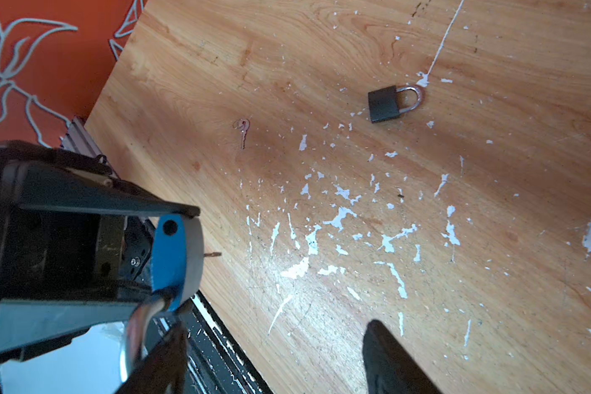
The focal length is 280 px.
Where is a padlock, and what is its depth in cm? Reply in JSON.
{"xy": [384, 110], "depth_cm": 29.2}
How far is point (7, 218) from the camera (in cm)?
13.0
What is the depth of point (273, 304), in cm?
32.5
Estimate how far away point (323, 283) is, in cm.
30.2
